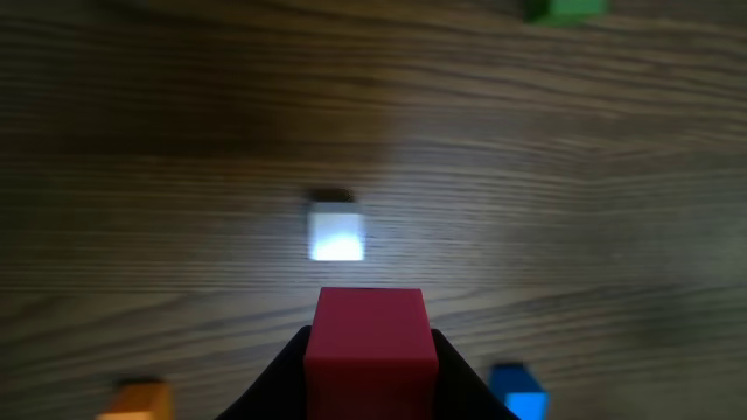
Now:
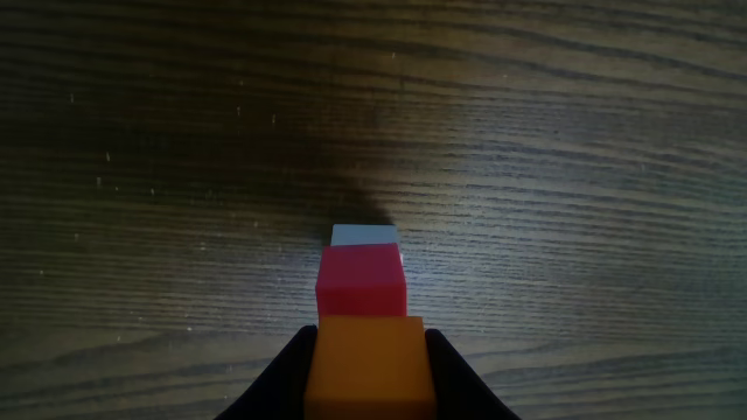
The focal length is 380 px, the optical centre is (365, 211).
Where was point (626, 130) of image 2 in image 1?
[507, 129]
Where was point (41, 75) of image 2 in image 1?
[105, 104]
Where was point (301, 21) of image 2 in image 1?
[284, 64]
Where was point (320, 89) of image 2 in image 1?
[298, 108]
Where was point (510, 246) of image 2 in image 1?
[439, 215]
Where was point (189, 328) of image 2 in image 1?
[204, 289]
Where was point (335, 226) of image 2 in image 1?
[315, 204]
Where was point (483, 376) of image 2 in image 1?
[430, 320]
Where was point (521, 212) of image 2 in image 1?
[443, 190]
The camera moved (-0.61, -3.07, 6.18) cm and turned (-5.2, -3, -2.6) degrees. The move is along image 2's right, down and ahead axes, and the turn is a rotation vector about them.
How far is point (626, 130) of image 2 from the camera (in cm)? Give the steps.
Match in image 1: (507, 129)
Lens distortion: small
Without the rotation = (507, 129) rotated by (5.2, 3, 2.6) degrees = (538, 97)
Disparity in x = 538 − 626 = -88 px
Pixels from centre = 538 − 365 = 173 px
Depth = (focal length × move right − pixels from centre × move ahead) / disparity = (380 × (-0.61) − 173 × 6.18) / (-88) = (-231.8 − 1069.14) / (-88) = -1300.94 / (-88) = 14.8 cm
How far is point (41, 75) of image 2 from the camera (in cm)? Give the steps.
Match in image 1: (105, 104)
Lens distortion: small
Without the rotation = (105, 104) rotated by (5.2, 3, 2.6) degrees = (132, 59)
Disparity in x = 132 − 41 = 91 px
Pixels from centre = 132 − 365 = -233 px
Depth = (focal length × move right − pixels from centre × move ahead) / disparity = (380 × (-0.61) − (-233) × 6.18) / 91 = (-231.8 − (-1439.94)) / 91 = 1208.14 / 91 = 13.3 cm
